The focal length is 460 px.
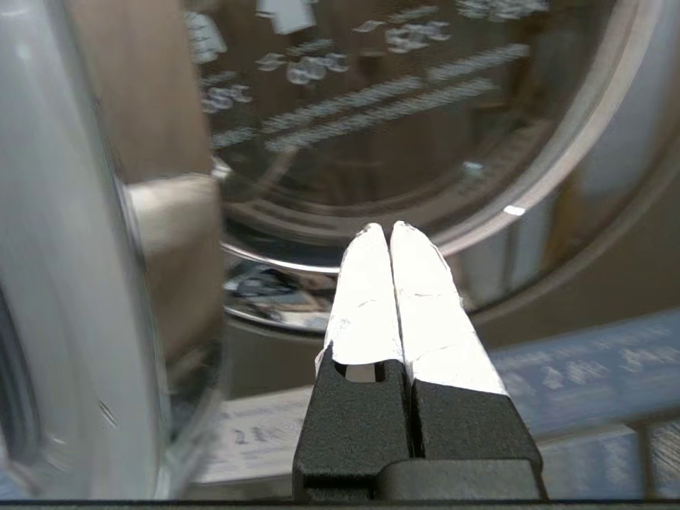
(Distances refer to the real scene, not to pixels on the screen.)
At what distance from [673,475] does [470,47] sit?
1.512 feet

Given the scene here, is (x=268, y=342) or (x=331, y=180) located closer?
(x=331, y=180)

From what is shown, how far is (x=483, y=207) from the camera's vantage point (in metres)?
0.376

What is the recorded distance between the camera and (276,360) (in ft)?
1.445

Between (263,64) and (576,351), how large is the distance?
36.0 cm

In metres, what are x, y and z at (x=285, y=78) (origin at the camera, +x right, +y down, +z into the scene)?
(-0.042, -0.134, 0.347)

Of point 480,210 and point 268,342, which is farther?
point 268,342

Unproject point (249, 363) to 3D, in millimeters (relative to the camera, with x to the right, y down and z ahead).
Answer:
(-89, 104, 445)

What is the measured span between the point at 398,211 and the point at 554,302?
159mm

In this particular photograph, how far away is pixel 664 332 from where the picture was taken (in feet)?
1.307

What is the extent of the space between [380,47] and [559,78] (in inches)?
5.42

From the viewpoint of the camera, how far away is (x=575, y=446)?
1.445 feet

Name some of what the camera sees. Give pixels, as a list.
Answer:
- round glass window (405,127)

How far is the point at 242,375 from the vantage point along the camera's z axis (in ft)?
1.474

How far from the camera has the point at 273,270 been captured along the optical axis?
408mm

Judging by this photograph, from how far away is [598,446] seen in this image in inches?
17.31

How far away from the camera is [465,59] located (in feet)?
1.107
